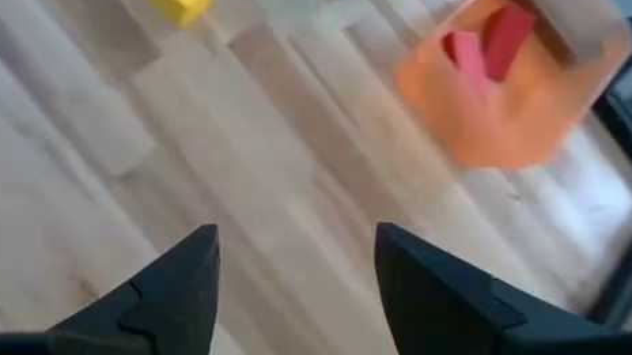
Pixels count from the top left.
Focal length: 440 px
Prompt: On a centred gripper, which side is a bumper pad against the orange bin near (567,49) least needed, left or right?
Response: left

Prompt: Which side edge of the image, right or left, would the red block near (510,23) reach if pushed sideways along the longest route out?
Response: left

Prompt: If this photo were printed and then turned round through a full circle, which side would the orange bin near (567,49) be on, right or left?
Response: right

